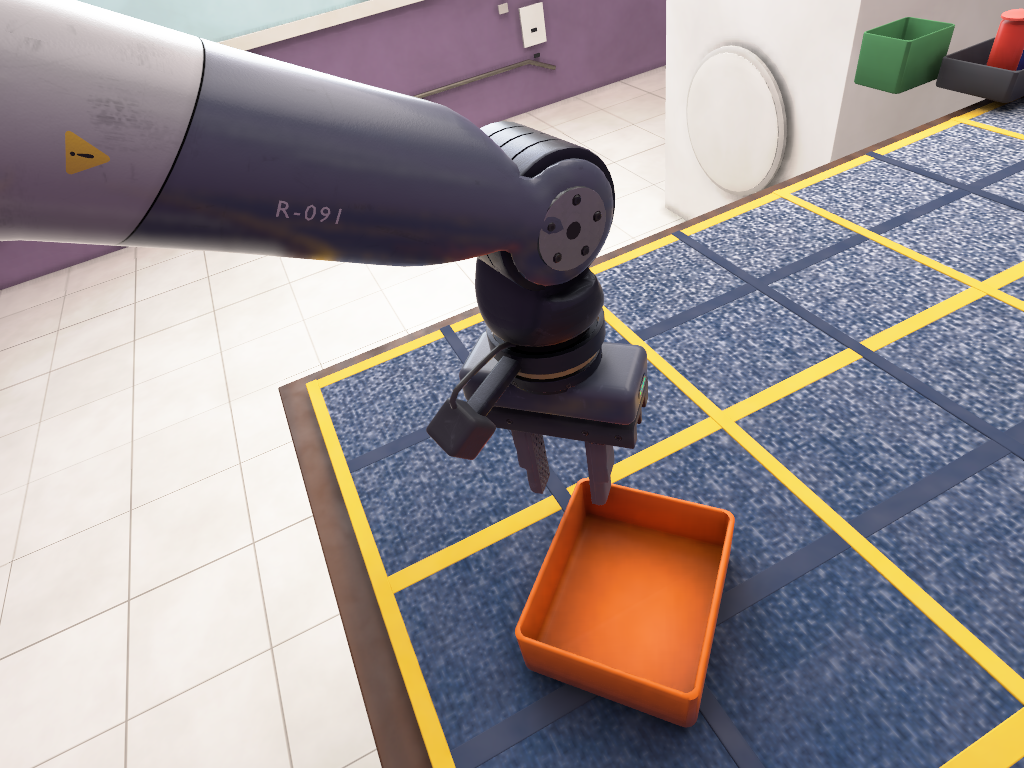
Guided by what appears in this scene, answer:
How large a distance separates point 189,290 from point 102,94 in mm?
2668

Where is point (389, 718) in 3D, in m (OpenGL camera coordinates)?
(-0.087, -0.238, -0.440)

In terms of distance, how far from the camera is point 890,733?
0.377 metres

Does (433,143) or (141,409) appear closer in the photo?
(433,143)

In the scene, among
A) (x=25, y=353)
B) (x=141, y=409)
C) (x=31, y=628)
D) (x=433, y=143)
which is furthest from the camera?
(x=25, y=353)

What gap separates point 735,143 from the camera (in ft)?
6.103

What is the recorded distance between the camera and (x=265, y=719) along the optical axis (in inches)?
47.38

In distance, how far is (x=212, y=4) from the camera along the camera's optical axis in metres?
2.532

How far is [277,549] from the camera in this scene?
149.9 centimetres

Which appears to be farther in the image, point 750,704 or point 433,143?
point 750,704

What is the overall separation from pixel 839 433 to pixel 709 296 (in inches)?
9.21

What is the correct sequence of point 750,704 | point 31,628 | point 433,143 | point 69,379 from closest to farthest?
1. point 433,143
2. point 750,704
3. point 31,628
4. point 69,379

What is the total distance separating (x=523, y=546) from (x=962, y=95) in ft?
6.356

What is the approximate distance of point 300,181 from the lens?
209 mm

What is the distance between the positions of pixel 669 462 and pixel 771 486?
3.38 inches

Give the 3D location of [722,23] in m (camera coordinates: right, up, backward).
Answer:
(0.601, 1.029, -1.763)

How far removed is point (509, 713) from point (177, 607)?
51.07 inches

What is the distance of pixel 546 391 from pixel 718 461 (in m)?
0.257

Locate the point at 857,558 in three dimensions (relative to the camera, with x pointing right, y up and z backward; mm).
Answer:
(258, -130, -461)

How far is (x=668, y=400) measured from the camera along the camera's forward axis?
609mm

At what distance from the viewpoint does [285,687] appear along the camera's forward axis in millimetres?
1244

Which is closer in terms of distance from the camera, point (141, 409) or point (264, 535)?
point (264, 535)

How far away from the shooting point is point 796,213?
82.0 cm
